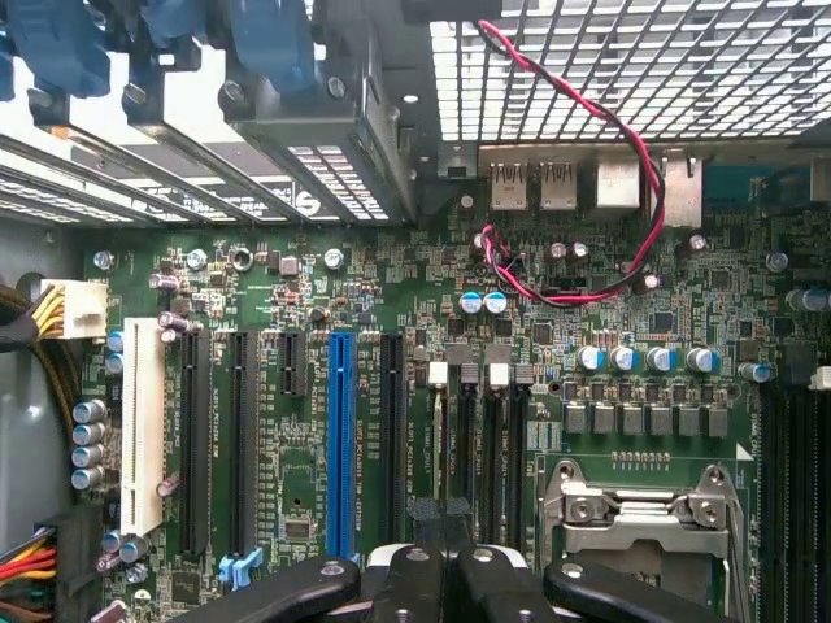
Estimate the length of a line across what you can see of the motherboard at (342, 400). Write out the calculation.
True size: about 26.7 cm
Opposite edges: (103, 401), (762, 399)
Size in pixels = sqrt((762 - 103)^2 + (401 - 399)^2) = 659 px
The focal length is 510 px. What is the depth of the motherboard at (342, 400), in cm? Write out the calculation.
Depth = focal length * true size / size in pixels = 510 * 26.7 / 659 = 20.7 cm
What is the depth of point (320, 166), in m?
0.13
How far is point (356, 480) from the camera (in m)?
0.21
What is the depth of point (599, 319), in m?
0.20
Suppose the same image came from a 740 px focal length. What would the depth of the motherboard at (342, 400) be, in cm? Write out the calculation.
Depth = focal length * true size / size in pixels = 740 * 26.7 / 659 = 30.0 cm
